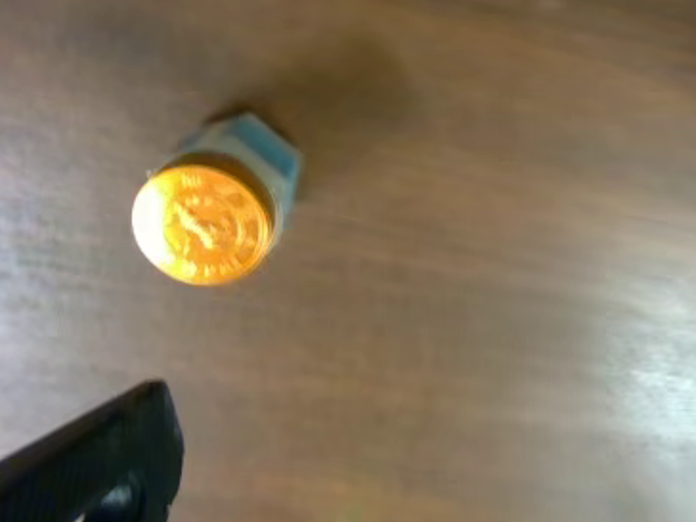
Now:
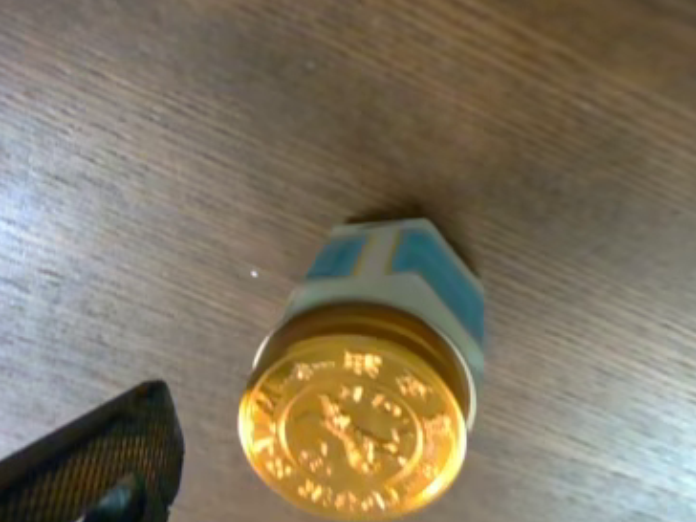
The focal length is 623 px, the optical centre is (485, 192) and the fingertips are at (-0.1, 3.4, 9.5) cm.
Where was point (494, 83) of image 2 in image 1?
[271, 16]
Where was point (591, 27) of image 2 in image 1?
out of view
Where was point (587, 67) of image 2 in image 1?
out of view
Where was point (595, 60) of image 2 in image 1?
out of view
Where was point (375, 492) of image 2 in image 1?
[225, 262]
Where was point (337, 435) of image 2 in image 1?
[192, 228]
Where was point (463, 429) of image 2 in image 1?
[267, 219]
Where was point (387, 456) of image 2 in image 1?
[223, 237]
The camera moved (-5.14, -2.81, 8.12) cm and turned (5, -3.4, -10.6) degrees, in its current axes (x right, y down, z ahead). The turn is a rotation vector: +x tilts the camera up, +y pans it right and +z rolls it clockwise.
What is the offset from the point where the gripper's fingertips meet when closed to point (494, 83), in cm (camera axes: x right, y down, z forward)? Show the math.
In image 1: (271, 16)
Lens distortion: small
Without the rotation = (271, 16) rotated by (-5, 3.4, 10.6) degrees = (345, 44)
Shift in x = 345 - 494 = -149 px
Pixels from centre = 345 - 485 = -140 px
Depth = (focal length * move right - pixels from centre * move ahead) / shift = (623 * (-5.14) - (-140) * 8.12) / (-149) = (-3202.22 - (-1136.8)) / (-149) = -2065.42 / (-149) = 13.9 cm
Right of the camera = (x - centre x) * depth / focal length = (494 - 485) * 13.9 / 623 = 0.2 cm
Down from the camera = (y - centre y) * depth / focal length = (83 - 192) * 13.9 / 623 = -2.4 cm
Offset = (right, down, depth) - fingertips = (0.2, -2.4, 13.9) - (-0.1, 3.4, 9.5) = (0.3, -5.8, 4.4) cm
Between the fingers? no
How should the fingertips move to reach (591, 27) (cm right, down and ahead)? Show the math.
In image 1: out of view, so can't triangulate
Depth by eye ≈ 13.2 cm
Right of the camera = (x - centre x) * depth / focal length = (591 - 485) * 13.2 / 623 = 2.2 cm
Down from the camera = (y - centre y) * depth / focal length = (27 - 192) * 13.2 / 623 = -3.5 cm
Offset = (right, down, depth) - fingertips = (2.2, -3.5, 13.2) - (-0.1, 3.4, 9.5) = (2.3, -6.9, 3.7) cm
Between the fingers? no
